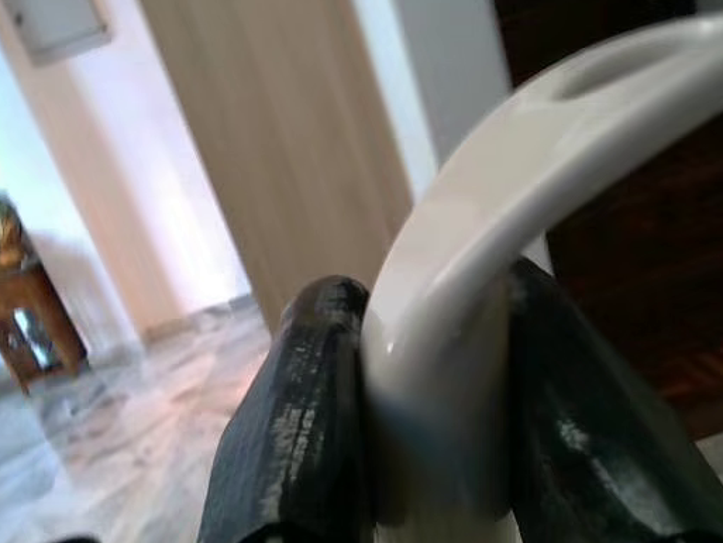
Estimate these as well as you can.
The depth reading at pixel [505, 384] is 64 millimeters.
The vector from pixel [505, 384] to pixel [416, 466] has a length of 14 millimeters.
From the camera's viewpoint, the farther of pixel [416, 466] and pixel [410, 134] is pixel [410, 134].
